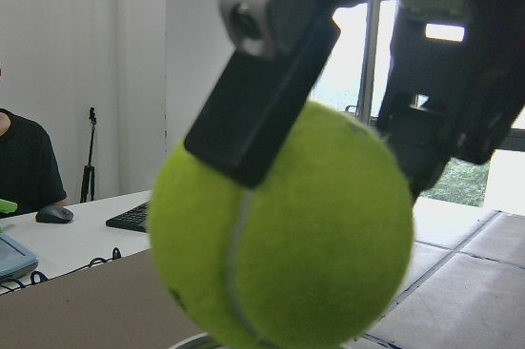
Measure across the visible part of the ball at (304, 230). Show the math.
Physical span ≈ 8.8 cm
Edges: (161, 278), (411, 196)
Span in the image = sqrt((411 - 161)^2 + (278 - 196)^2) = 263 px
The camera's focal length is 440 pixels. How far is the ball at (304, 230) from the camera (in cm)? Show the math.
Depth = focal length * physical span / span in the image = 440 * 8.8 / 263 = 14.7 cm
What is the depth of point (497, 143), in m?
0.185
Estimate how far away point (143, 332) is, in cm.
53.6
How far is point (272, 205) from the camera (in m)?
0.132
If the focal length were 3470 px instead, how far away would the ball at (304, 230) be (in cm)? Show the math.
Depth = focal length * physical span / span in the image = 3470 * 8.8 / 263 = 116.1 cm
